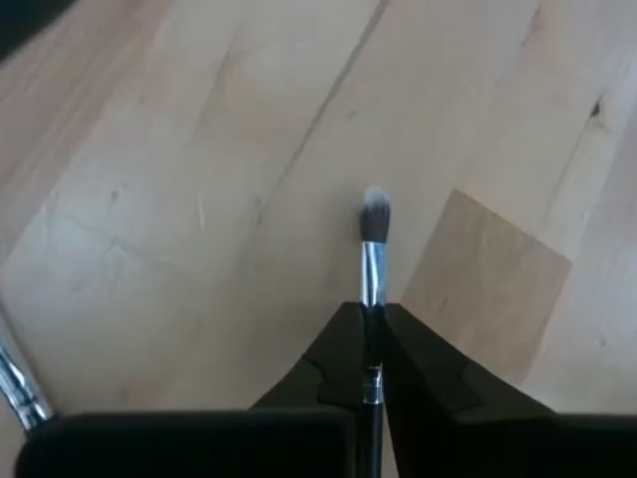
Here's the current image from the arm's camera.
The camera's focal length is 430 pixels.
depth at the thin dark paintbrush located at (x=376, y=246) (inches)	3.7
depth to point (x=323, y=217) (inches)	3.7
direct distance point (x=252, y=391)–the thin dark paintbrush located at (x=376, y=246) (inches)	1.6
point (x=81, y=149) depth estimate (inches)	3.4
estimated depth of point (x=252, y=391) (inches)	3.5
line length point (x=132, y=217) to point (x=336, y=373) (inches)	2.0
